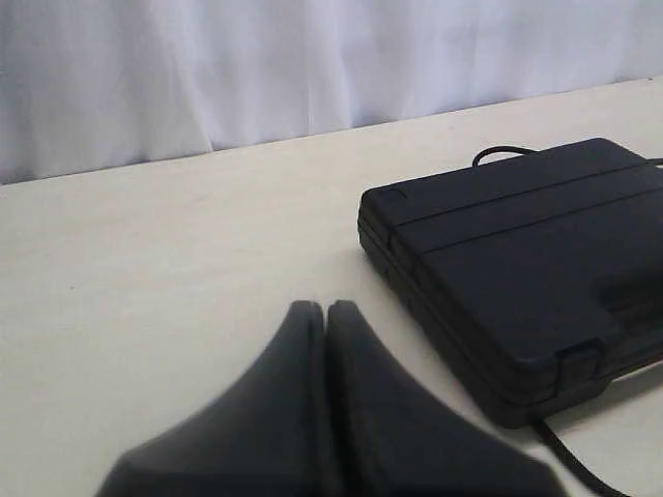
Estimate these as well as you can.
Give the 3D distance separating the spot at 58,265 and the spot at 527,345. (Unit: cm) 41.2
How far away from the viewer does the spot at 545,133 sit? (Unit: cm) 66.5
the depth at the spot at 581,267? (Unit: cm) 34.7
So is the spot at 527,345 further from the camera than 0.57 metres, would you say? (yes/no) No.
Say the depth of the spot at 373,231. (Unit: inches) 16.5
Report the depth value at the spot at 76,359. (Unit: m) 0.378
